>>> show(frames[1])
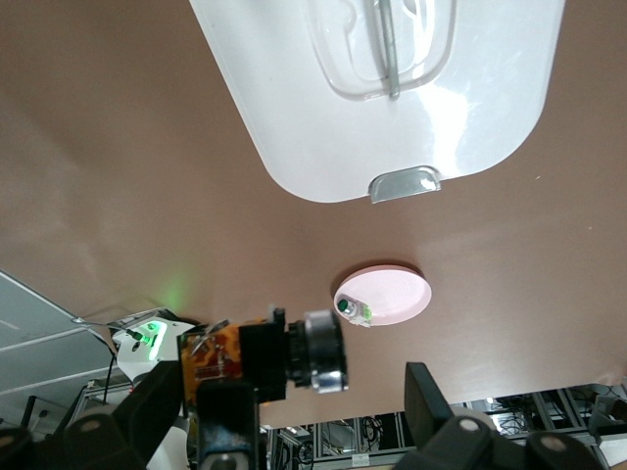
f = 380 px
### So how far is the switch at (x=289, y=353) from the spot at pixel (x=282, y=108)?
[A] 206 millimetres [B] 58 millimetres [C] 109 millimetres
[A] 206 millimetres

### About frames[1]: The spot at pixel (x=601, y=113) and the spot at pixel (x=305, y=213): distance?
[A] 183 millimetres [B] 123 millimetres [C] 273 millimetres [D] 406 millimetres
[D] 406 millimetres

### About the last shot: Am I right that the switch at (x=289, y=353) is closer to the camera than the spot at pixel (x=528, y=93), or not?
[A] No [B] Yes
[B] Yes

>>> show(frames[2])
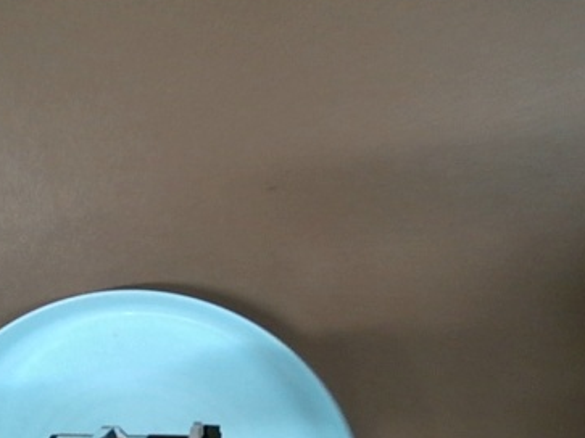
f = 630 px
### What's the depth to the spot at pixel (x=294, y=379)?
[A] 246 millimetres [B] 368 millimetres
[A] 246 millimetres

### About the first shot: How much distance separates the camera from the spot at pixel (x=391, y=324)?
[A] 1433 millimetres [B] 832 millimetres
[B] 832 millimetres

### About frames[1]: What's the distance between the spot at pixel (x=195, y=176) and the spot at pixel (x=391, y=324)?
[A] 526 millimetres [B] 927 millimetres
[A] 526 millimetres

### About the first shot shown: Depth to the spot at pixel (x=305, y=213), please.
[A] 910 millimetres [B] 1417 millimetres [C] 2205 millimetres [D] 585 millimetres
[D] 585 millimetres

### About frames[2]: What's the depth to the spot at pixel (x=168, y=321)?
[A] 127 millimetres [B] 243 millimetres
[B] 243 millimetres

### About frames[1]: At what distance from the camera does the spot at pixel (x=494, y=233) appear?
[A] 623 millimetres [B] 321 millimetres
[A] 623 millimetres

